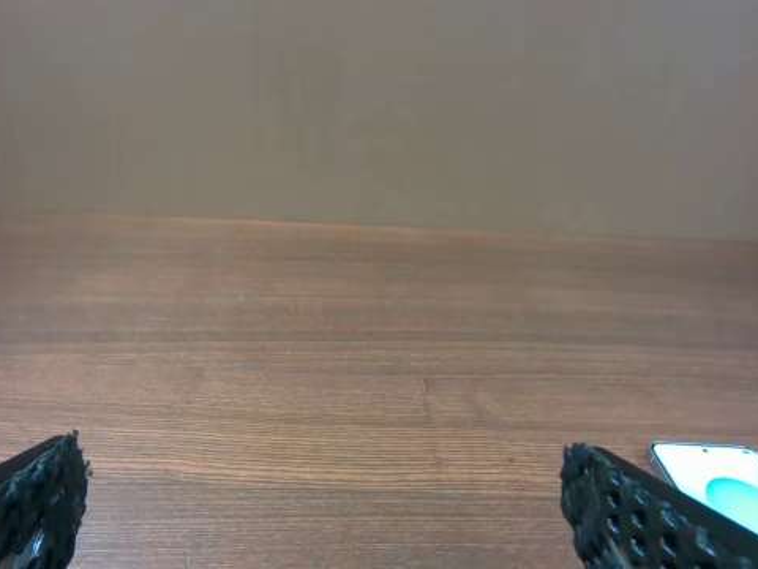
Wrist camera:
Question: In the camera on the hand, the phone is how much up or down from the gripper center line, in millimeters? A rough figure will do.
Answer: down by 166

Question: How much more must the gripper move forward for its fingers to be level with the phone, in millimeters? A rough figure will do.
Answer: 155

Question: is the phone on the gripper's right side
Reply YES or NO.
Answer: YES

